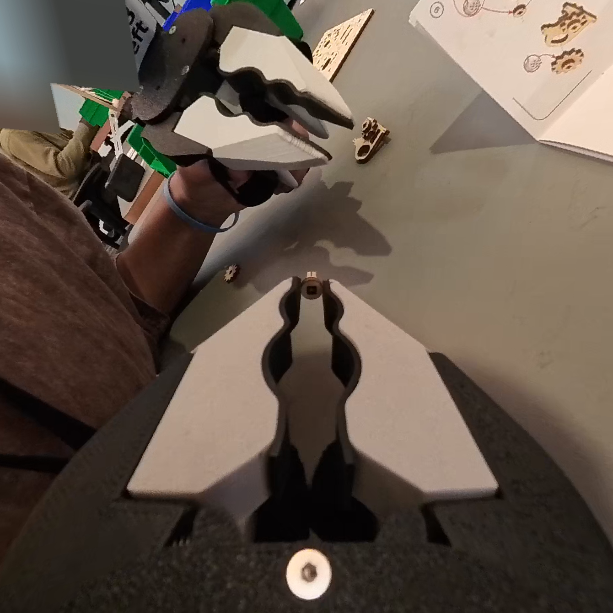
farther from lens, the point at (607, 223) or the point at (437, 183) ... point at (437, 183)
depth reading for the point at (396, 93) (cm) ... 30.3
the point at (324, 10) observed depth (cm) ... 53.5
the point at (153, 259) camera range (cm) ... 37.4
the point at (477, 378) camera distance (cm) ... 15.5
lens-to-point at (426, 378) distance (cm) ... 8.6
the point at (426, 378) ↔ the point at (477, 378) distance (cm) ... 8.4
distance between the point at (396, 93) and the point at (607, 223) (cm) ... 21.5
